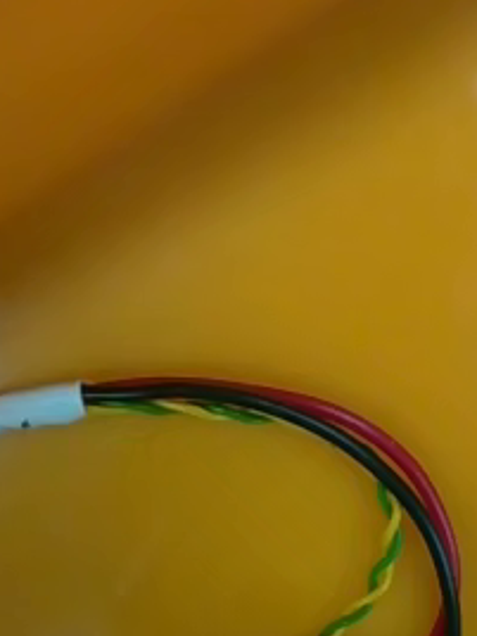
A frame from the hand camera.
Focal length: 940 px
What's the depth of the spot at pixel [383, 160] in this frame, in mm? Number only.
102
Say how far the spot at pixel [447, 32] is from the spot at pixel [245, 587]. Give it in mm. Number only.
68
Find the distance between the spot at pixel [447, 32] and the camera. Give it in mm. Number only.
98
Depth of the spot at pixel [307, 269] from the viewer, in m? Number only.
0.105
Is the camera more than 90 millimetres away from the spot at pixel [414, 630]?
yes
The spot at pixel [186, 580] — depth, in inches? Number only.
4.6
